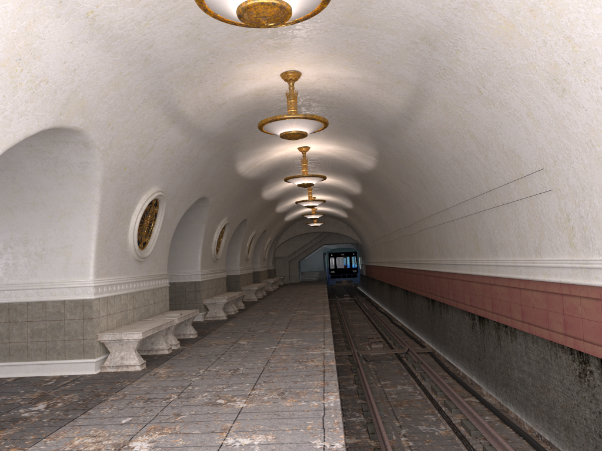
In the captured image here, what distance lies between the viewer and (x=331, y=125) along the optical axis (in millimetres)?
10220

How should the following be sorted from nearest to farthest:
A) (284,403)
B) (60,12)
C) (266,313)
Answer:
(60,12)
(284,403)
(266,313)

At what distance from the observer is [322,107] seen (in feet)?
29.7

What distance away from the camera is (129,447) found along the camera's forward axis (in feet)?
12.8

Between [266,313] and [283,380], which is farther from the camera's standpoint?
[266,313]

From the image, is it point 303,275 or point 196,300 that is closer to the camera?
point 196,300

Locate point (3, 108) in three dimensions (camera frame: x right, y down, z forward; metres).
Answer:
(-2.49, -0.98, 4.37)

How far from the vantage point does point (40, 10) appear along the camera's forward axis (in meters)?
4.00

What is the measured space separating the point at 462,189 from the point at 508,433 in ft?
11.9

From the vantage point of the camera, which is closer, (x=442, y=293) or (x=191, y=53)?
(x=191, y=53)

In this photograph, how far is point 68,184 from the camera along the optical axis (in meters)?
6.59

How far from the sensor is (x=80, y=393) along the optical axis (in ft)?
18.7

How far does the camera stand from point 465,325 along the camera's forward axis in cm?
992

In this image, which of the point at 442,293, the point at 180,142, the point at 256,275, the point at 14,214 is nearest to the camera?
the point at 14,214

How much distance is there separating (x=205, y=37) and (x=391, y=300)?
16594mm

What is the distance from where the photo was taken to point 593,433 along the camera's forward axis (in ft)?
17.3

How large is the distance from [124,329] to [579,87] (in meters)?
6.14

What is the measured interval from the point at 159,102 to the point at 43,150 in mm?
1478

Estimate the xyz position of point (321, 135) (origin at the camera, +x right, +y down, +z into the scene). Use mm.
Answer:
(431, -1919, 11085)

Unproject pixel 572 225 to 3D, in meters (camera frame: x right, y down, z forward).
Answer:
(2.71, 0.00, 5.20)

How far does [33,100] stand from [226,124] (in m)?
4.39

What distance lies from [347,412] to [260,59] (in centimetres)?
534

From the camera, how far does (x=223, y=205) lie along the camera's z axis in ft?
44.2
